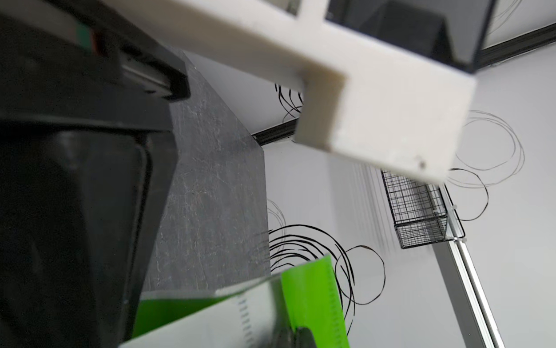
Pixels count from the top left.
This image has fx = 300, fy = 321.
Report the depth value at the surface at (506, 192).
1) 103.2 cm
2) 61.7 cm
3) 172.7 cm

2)

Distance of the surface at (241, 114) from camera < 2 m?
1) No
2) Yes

2)

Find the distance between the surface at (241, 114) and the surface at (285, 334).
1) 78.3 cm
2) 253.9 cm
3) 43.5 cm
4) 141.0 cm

1)

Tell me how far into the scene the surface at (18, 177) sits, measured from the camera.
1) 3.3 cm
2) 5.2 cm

2)

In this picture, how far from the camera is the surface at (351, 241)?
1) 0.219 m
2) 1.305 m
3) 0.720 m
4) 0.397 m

3)

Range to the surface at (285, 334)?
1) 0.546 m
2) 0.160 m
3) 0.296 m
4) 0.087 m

4)

